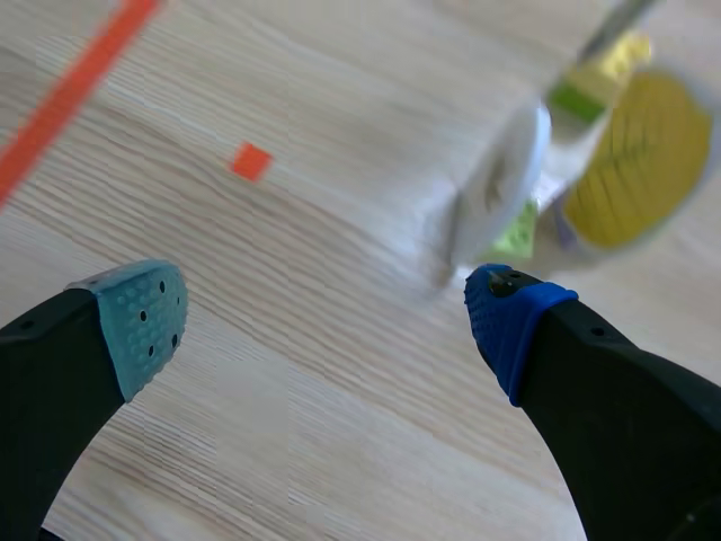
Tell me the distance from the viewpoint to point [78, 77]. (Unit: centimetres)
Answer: 26.6 cm
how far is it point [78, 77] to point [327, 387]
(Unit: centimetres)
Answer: 24.1 cm
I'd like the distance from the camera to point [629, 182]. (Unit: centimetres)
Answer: 19.8 cm
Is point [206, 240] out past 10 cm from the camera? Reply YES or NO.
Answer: YES
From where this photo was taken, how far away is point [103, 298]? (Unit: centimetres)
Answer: 9.5 cm
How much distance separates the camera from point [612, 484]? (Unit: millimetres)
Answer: 76 mm
